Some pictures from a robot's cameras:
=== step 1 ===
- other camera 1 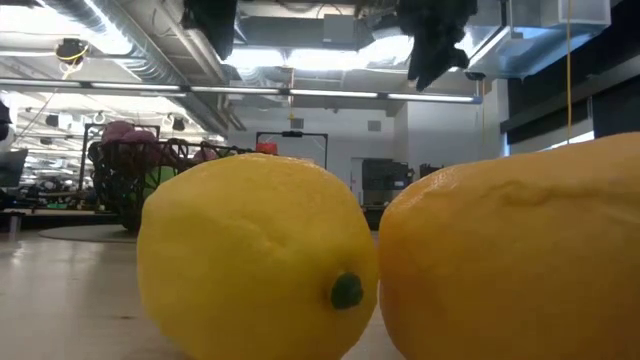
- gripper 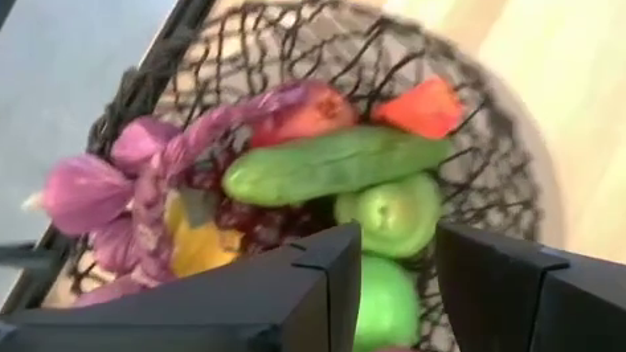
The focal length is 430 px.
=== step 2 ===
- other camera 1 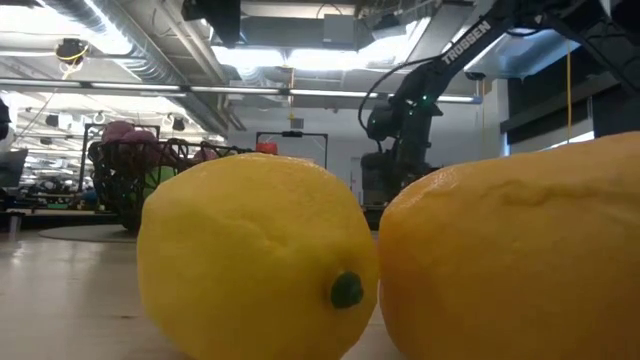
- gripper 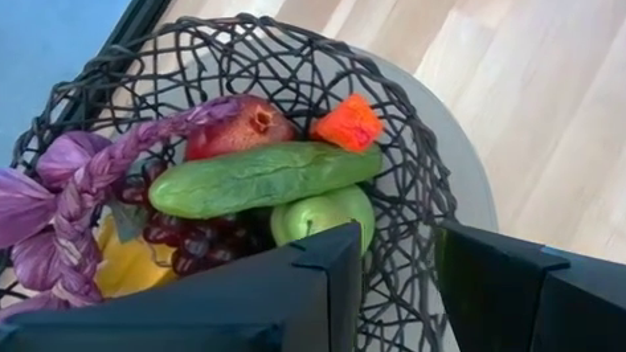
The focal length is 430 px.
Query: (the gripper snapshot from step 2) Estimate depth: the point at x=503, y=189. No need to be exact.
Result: Approximately 355 mm.
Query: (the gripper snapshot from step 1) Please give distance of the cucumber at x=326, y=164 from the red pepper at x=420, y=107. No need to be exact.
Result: Just about 66 mm.
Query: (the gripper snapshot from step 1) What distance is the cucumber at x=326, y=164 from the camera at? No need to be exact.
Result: It's 262 mm away.
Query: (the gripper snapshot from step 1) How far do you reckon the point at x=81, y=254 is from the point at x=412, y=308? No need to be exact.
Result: approx 229 mm
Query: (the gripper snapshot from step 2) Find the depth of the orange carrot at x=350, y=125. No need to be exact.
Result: About 261 mm.
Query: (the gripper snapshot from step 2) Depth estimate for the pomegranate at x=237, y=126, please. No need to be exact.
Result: The camera is 306 mm from the pomegranate at x=237, y=126.
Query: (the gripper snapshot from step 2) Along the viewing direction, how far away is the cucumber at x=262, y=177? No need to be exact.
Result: 273 mm or so.
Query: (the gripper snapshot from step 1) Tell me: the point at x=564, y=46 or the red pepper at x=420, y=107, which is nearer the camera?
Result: the red pepper at x=420, y=107
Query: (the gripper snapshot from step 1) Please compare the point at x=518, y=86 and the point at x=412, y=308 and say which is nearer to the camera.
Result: It's the point at x=412, y=308.
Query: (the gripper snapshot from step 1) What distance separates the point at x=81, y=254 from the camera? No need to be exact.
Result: Roughly 308 mm.
